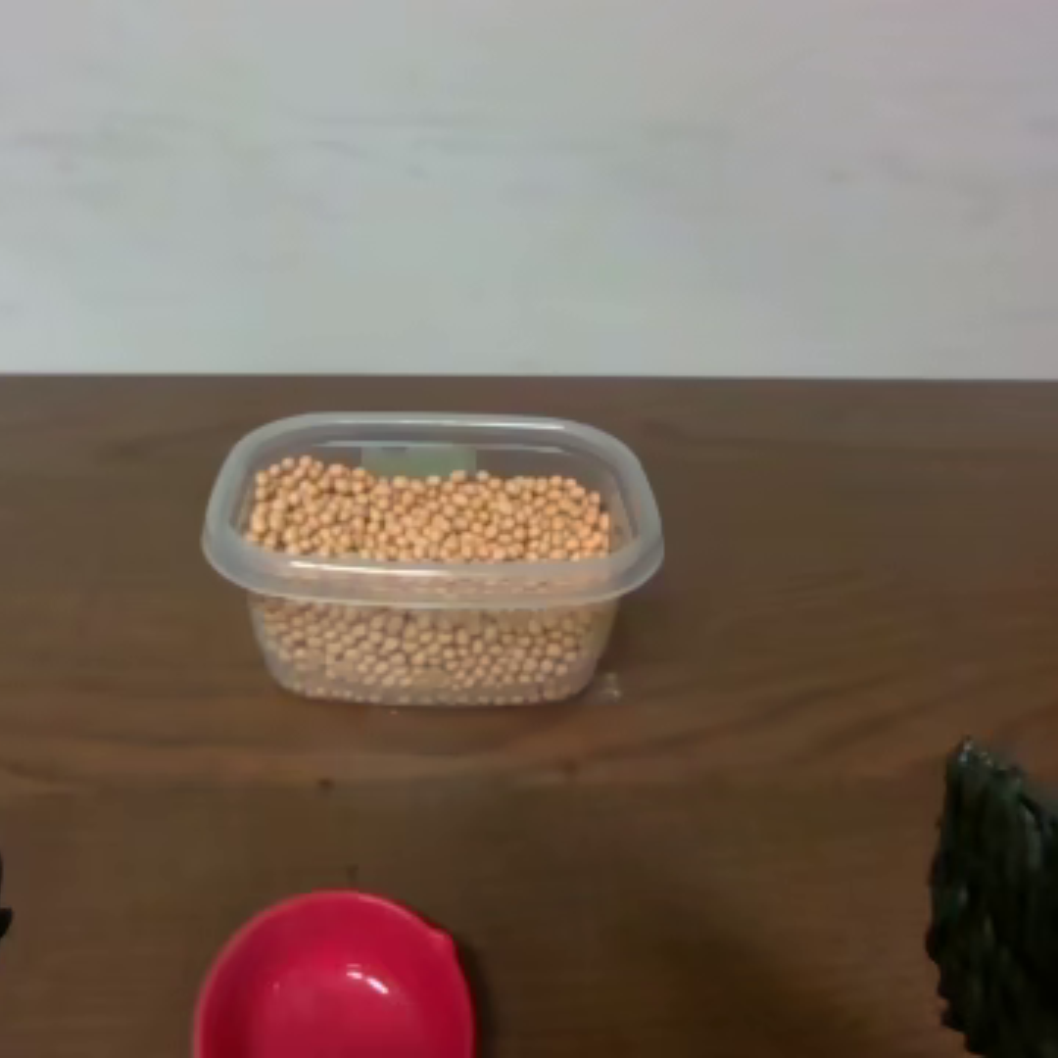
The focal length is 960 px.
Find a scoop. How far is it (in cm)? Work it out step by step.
Location: (330, 983)
Edges: (210, 974), (462, 974)
Apparent size = 462 - 210 = 252 px
Real size ≈ 6.0 cm
Depth = focal length × real size / apparent size = 960 × 6.0 / 252 = 22.9 cm
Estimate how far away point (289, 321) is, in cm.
58.3
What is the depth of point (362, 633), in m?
0.322
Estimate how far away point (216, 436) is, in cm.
52.5
